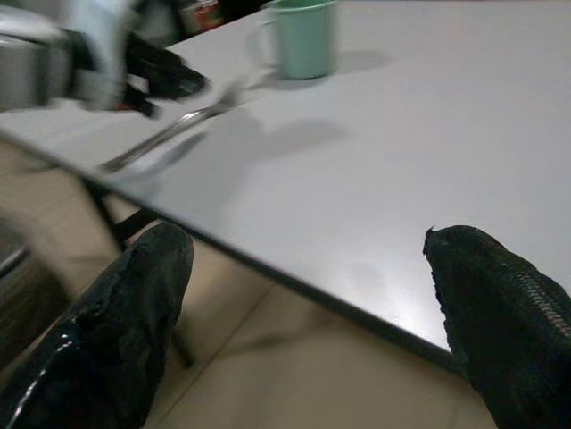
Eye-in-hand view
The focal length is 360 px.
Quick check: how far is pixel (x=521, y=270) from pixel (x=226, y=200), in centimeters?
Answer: Around 22.3 centimeters, point to point.
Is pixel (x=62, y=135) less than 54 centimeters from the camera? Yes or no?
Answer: Yes
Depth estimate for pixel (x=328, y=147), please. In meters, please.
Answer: Maybe 0.309 meters.
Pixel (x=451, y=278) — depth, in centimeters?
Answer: Around 8.6 centimeters.
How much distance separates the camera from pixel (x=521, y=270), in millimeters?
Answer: Approximately 70 millimeters.
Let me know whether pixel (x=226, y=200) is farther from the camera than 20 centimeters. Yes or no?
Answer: Yes
